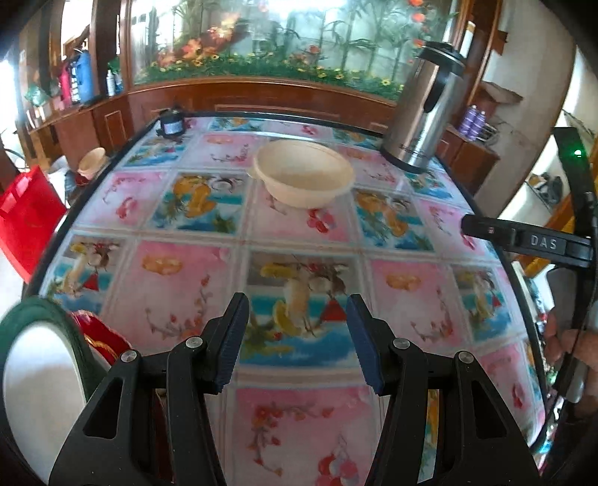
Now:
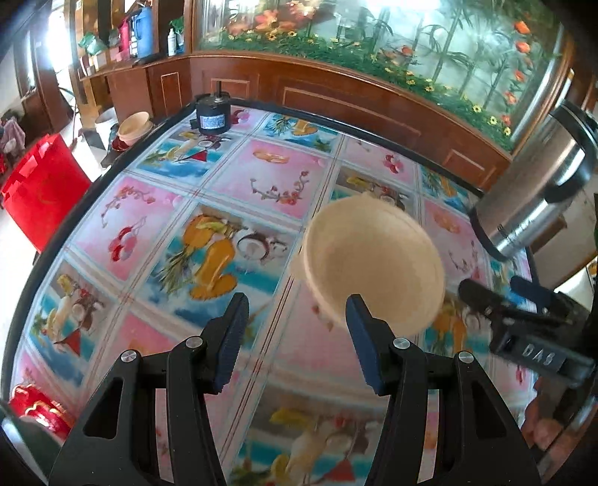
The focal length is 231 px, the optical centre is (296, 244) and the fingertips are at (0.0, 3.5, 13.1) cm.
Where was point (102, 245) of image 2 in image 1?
[109, 213]
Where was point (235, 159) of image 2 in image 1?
[196, 146]
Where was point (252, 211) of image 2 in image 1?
[217, 169]
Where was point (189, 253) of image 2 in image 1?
[180, 197]
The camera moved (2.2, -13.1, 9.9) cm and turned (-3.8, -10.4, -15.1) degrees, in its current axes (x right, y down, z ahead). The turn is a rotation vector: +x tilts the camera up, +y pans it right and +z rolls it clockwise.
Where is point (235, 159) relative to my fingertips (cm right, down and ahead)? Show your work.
Match in image 1: (196, 146)
Lens distortion: too large to triangulate
Estimated depth: about 30.2 cm
Right of the camera: about -8.5 cm
Down from the camera: about -12.0 cm
From the fingertips = (right, down, depth) - fingertips = (-8.5, -12.0, 30.2) - (0.0, 3.5, 13.1) = (-8.5, -15.5, 17.1) cm
Between the fingers? no
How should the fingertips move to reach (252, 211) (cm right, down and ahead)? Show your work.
Match in image 1: (217, 169)
Lens distortion: too large to triangulate
Estimated depth: about 25.5 cm
Right of the camera = (x - centre x) * depth / focal length = (252 - 296) * 25.5 / 231 = -4.9 cm
Down from the camera = (y - centre y) * depth / focal length = (211 - 244) * 25.5 / 231 = -3.6 cm
From the fingertips = (right, down, depth) - fingertips = (-4.9, -3.6, 25.5) - (0.0, 3.5, 13.1) = (-4.9, -7.1, 12.4) cm
Between the fingers? no
